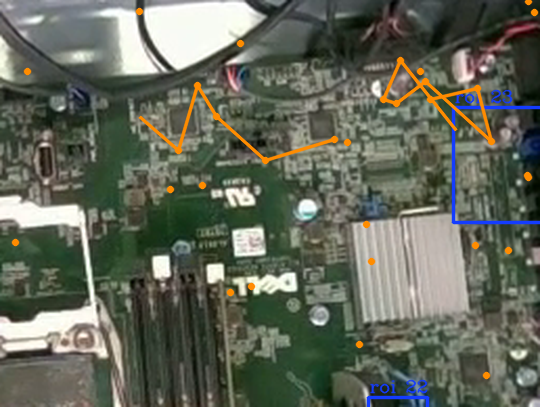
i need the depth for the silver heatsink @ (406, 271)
About 35.2 centimeters.

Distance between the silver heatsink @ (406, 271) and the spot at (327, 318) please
About 3.7 centimeters.

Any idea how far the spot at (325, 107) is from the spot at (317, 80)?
About 1.2 centimeters.

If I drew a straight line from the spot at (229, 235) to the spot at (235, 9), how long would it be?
About 10.2 centimeters.

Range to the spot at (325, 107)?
About 36.0 centimeters.

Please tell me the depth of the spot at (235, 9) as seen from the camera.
About 37.3 centimeters.

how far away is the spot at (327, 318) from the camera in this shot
About 35.0 centimeters.

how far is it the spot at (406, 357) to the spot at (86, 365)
About 13.2 centimeters.

